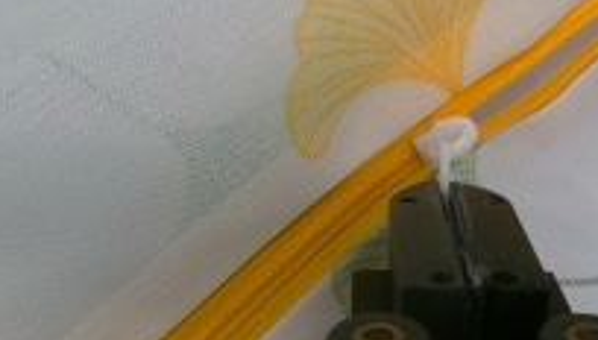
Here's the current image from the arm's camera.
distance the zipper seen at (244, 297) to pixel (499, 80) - 7.7 centimetres.
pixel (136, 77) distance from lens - 12.2 centimetres.
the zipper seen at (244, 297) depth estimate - 12.2 centimetres.
